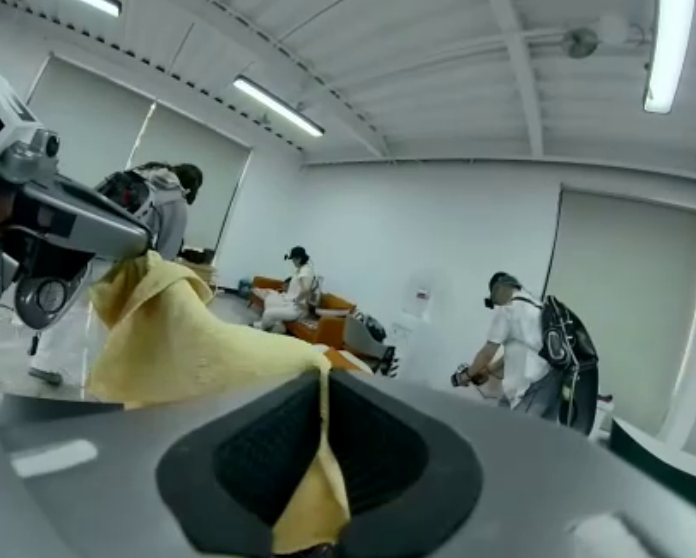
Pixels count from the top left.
closer one (the surface at (419, 81), the surface at (280, 26)): The surface at (280, 26).
the surface at (537, 387) depth: 4 ft.
deeper object, the surface at (307, 127) vs the surface at (379, 7): The surface at (307, 127).
